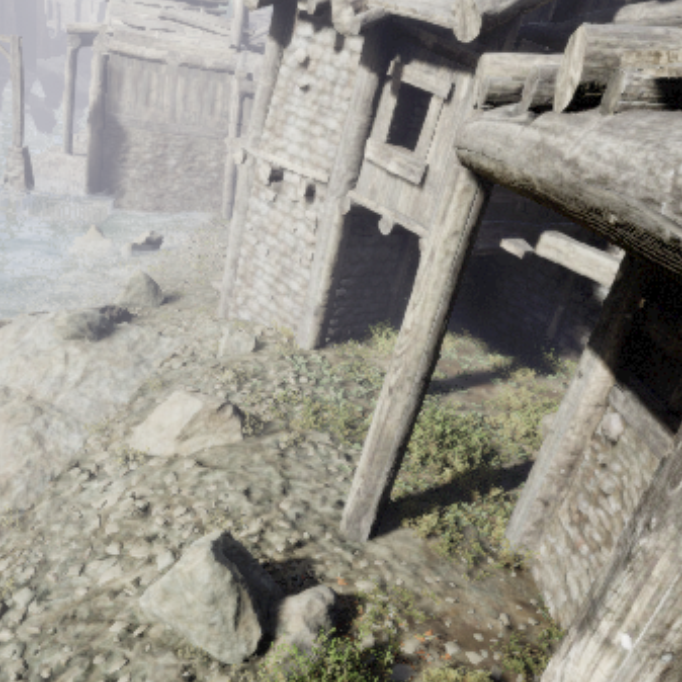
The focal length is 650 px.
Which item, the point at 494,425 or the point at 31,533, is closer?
the point at 31,533

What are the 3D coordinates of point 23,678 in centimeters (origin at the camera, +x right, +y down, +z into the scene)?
(-269, 290, 568)

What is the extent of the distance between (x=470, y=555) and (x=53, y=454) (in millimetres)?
5853

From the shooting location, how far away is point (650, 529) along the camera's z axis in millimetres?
1838

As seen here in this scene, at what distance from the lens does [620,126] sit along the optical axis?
2.81 metres

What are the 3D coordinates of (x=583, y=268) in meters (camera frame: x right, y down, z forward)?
(4.18, -1.23, 10.79)

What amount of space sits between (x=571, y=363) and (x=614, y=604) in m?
12.3

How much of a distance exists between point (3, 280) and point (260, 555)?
13850 mm

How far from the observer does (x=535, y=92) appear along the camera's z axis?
12.5 feet

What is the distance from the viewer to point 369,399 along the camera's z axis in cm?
1079

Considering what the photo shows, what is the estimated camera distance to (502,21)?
860 cm

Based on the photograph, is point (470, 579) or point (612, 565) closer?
point (612, 565)

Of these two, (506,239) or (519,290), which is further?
(519,290)

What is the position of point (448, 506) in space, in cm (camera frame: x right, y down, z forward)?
(139, 212, 804)

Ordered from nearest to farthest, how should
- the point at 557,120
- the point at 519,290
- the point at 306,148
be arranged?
the point at 557,120 < the point at 306,148 < the point at 519,290

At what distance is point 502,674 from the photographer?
5807 millimetres

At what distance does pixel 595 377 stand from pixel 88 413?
24.9ft

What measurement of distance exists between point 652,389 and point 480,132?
287 cm

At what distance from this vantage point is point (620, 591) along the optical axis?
1915mm

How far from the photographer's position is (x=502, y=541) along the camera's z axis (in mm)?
7367

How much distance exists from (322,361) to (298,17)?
6101 millimetres

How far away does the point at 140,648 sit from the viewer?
5.72 metres

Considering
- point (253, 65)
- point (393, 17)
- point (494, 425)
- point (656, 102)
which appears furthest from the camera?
point (253, 65)
